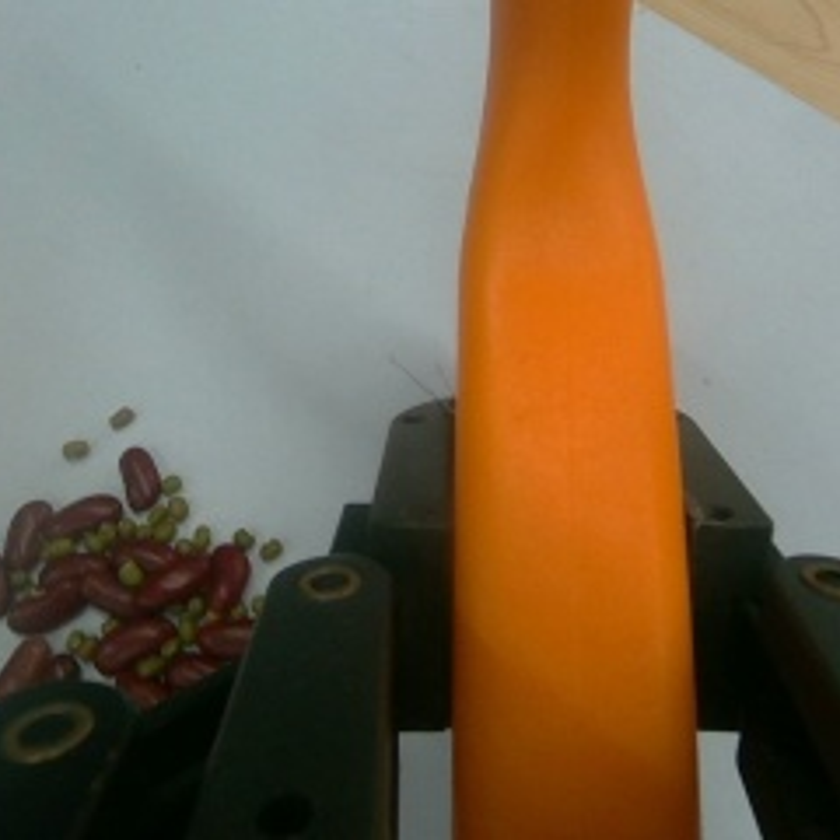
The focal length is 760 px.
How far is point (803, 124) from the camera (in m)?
0.22
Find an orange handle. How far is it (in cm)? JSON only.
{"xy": [575, 687], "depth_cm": 6.9}
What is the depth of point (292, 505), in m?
0.17
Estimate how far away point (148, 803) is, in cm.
6.1
